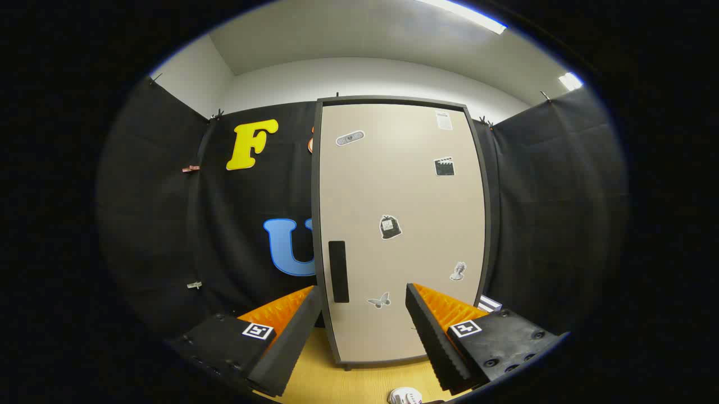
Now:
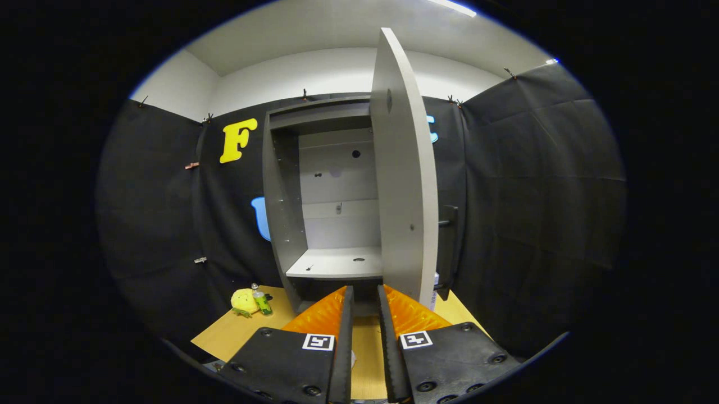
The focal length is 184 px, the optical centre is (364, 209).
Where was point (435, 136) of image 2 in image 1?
hidden
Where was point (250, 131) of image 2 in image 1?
[269, 134]
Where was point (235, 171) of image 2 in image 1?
[244, 182]
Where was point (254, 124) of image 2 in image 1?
[275, 126]
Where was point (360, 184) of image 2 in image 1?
hidden
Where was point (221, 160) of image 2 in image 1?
[228, 167]
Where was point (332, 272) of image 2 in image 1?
hidden
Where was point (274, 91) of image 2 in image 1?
[297, 94]
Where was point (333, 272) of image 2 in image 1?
hidden
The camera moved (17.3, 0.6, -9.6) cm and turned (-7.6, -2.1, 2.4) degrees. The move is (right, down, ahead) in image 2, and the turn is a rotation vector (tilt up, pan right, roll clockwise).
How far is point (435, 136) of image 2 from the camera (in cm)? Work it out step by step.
In image 1: hidden, so can't triangulate
Depth by eye: about 94.0 cm
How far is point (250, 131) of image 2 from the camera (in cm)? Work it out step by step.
In image 1: (269, 134)
Lens distortion: too large to triangulate
Depth by eye: about 79.0 cm
